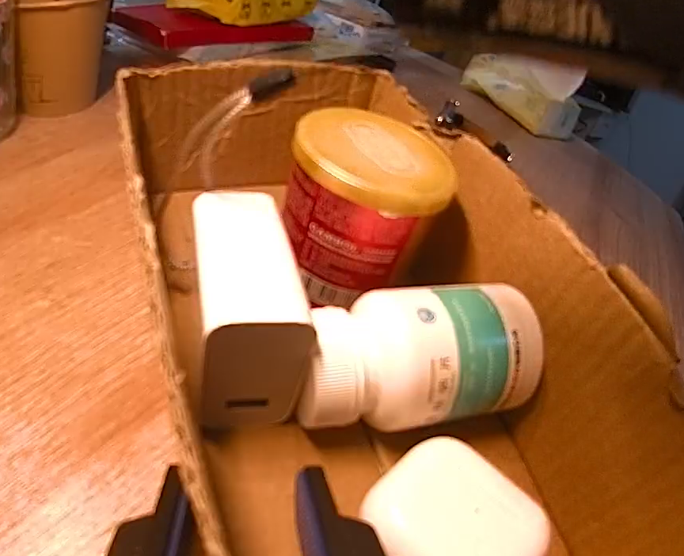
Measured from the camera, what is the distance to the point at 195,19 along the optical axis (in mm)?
385

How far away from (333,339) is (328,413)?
0.80 inches

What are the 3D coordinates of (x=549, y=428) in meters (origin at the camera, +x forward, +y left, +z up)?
(0.151, -0.073, -0.048)

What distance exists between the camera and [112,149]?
249 millimetres

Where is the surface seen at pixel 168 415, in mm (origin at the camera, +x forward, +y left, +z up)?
(137, 53, -42)

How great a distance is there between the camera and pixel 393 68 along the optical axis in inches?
20.75

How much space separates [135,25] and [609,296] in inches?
16.40

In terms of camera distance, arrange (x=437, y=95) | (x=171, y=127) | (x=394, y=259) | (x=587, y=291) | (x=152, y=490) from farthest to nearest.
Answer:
(x=437, y=95) > (x=171, y=127) > (x=394, y=259) > (x=587, y=291) > (x=152, y=490)

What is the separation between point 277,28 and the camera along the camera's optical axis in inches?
17.00

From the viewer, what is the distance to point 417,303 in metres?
0.138

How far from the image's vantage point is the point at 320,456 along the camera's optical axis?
0.462ft

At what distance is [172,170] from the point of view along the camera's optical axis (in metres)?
0.214

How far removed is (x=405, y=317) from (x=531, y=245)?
0.196 feet

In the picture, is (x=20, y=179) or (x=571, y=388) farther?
(x=20, y=179)

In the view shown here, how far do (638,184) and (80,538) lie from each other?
695 mm

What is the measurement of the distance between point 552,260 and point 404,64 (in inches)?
19.40

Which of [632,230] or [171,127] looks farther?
[632,230]

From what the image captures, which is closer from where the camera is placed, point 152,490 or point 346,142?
point 152,490

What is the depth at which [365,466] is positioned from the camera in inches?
5.63

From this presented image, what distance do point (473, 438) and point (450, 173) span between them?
0.301 ft

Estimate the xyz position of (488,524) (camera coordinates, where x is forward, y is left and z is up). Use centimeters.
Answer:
(11.2, -4.1, -6.2)

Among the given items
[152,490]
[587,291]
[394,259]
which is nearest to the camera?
[152,490]

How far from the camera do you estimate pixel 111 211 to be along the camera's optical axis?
0.206m
